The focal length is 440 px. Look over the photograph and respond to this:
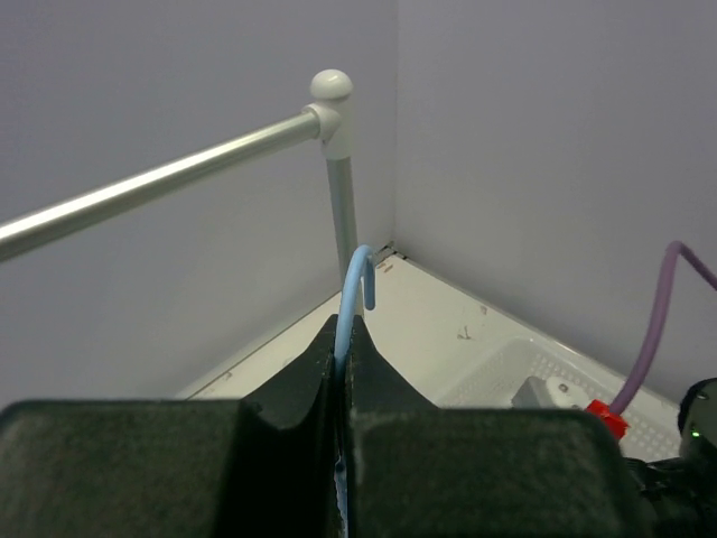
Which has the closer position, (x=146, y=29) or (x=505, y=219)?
(x=146, y=29)

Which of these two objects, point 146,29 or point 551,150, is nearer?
point 146,29

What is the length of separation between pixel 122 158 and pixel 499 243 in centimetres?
64.2

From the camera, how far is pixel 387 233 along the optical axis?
101.3 cm

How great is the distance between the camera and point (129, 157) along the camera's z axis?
1.704 ft

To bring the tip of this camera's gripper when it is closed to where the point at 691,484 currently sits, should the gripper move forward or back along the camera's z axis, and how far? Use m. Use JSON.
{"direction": "forward", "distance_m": 0.118}

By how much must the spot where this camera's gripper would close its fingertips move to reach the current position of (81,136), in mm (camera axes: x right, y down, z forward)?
(-302, -173, 323)

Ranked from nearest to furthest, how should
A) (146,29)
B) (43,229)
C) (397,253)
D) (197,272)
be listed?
1. (43,229)
2. (146,29)
3. (197,272)
4. (397,253)

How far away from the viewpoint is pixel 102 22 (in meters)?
0.441

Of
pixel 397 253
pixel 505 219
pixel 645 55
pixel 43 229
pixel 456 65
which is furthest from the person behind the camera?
pixel 397 253

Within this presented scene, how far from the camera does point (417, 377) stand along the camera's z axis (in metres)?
0.737

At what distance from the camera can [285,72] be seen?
2.052ft

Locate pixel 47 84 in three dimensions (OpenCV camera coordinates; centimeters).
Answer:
(-31.8, -18.8, 43.1)

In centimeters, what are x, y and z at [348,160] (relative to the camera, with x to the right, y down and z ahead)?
(-1.4, -9.1, 35.5)

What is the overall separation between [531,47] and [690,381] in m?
0.585

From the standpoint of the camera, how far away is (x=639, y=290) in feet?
2.270

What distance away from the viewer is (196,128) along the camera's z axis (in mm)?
564

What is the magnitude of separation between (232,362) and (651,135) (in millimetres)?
741

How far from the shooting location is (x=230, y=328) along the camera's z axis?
771 mm

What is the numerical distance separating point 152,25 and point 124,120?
108 mm

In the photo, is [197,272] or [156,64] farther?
[197,272]

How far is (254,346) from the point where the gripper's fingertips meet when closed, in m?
0.698

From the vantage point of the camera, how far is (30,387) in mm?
557

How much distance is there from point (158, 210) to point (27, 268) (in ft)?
0.525

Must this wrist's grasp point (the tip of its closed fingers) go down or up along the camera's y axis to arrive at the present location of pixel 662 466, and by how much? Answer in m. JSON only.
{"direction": "down", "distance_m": 0.107}

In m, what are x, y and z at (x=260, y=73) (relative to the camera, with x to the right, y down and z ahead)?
(-0.145, -0.274, 0.597)

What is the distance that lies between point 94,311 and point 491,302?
0.716 metres
